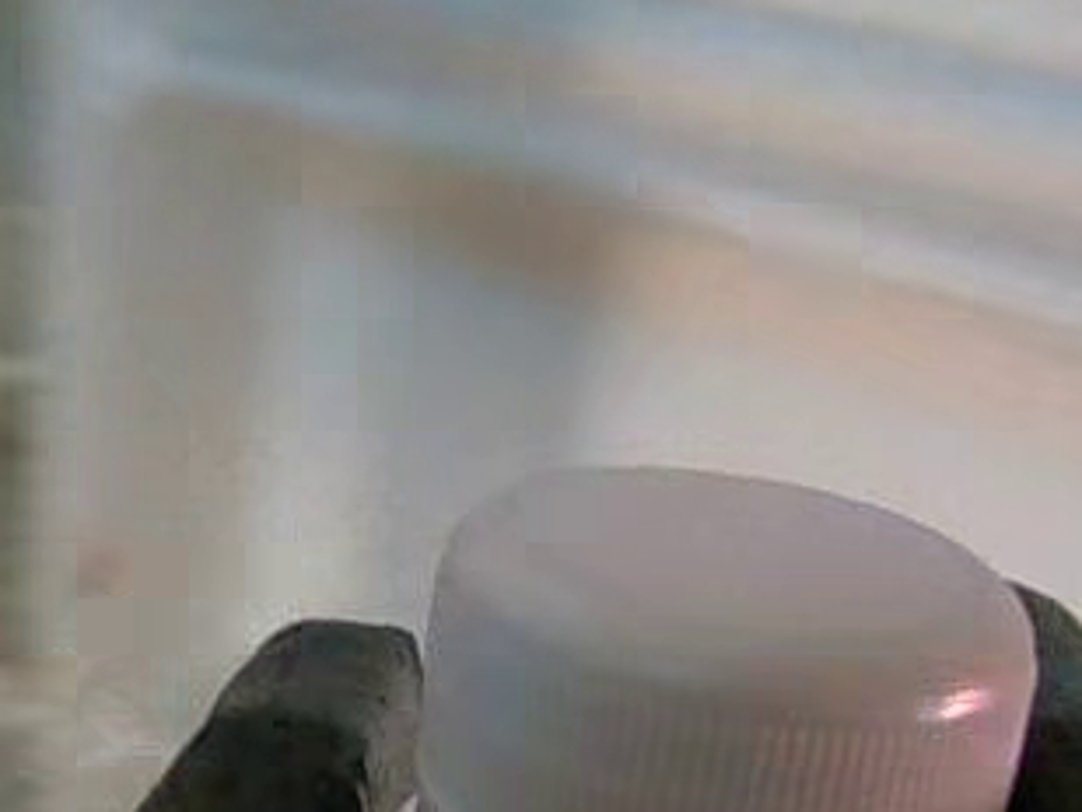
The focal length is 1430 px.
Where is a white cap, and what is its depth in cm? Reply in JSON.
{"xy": [730, 705], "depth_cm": 6.0}
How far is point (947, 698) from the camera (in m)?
0.062
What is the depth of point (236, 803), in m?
0.070
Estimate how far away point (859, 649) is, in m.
0.062
